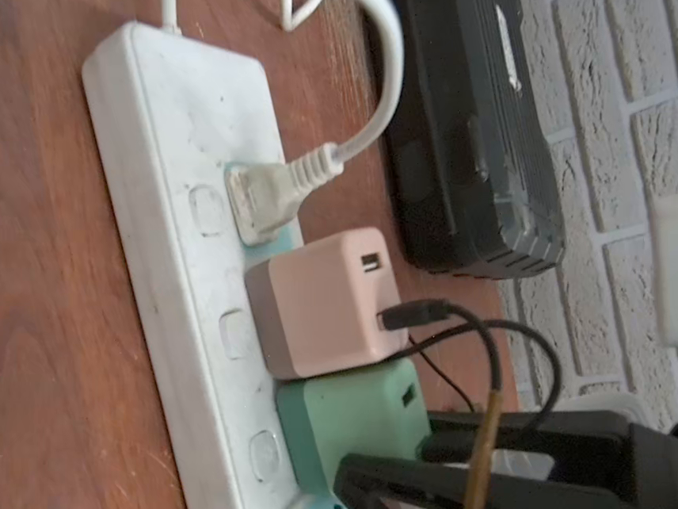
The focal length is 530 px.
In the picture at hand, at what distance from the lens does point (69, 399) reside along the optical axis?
145 mm

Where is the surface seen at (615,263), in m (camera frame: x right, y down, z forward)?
(0.303, 0.017, 0.691)

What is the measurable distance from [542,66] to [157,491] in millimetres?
693

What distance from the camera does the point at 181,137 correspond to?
183 mm

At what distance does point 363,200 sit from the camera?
1.196ft

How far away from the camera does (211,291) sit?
0.177 metres

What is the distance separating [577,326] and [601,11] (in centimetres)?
33.0

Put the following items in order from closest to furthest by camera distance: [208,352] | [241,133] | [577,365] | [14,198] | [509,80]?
1. [14,198]
2. [208,352]
3. [241,133]
4. [509,80]
5. [577,365]

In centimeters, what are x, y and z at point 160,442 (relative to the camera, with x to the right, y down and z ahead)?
(-6.2, 6.1, 17.2)

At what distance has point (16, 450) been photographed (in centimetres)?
12.6

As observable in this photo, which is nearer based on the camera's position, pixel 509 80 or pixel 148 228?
pixel 148 228

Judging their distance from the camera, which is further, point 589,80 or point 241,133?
point 589,80

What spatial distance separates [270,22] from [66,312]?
0.200 metres

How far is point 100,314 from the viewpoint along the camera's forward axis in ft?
0.529

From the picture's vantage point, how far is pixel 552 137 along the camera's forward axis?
726mm

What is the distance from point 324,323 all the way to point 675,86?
0.627 metres

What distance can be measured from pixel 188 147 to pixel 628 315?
0.631 m

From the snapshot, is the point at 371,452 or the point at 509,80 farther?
the point at 509,80

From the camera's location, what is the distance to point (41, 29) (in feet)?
0.547

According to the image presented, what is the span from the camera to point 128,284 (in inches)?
6.87

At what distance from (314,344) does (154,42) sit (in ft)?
0.361

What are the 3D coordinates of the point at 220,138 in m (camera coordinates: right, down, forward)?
(-0.046, -0.040, 0.201)

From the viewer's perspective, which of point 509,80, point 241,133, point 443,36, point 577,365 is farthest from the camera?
point 577,365
